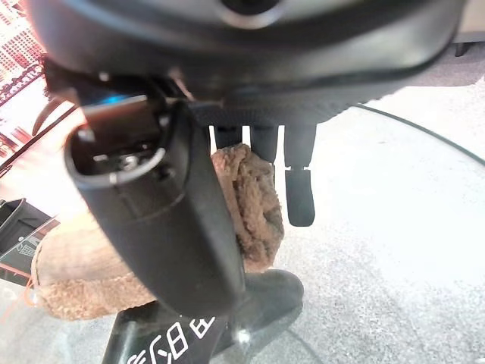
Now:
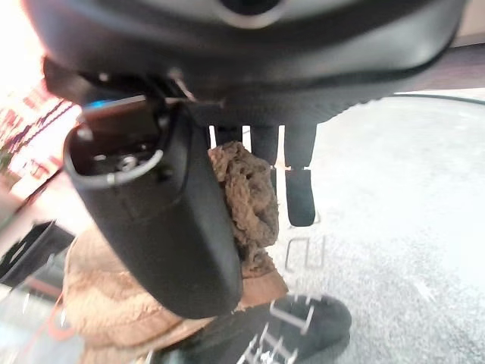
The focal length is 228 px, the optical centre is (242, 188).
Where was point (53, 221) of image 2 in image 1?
[23, 199]
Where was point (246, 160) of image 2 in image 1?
moved
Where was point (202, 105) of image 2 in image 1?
on the gripper
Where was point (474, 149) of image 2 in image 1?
[423, 145]
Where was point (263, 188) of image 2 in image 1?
moved
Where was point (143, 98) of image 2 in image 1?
on the gripper
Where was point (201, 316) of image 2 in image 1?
on the gripper
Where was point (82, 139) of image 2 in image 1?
on the gripper
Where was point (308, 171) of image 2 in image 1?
on the gripper
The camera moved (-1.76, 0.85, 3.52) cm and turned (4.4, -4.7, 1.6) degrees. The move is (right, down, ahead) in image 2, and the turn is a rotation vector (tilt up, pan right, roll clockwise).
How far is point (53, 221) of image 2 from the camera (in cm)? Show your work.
Match in image 1: (23, 199)
Lens distortion: small
Corrected for the turn = (23, 199) rotated by (-4.4, 4.7, -1.6) degrees = (56, 221)
Parallax in x = 56 − 53 = 3 px, too small to triangulate
Depth by eye ≈ 75.4 cm
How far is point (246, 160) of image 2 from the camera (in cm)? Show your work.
Match in image 1: it moved, so can't triangulate
Depth by eye ≈ 10.4 cm
